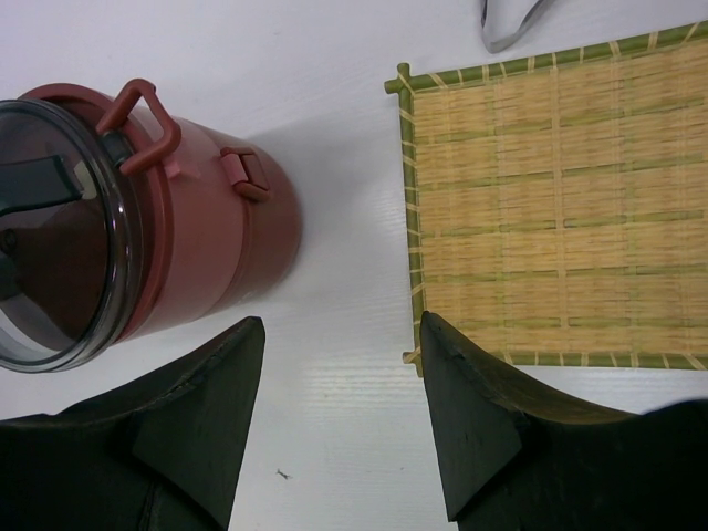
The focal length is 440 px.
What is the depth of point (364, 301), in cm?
35.6
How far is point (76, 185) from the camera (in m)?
0.200
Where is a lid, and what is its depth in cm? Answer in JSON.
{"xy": [70, 215], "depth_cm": 20.8}
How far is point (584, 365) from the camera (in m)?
0.298
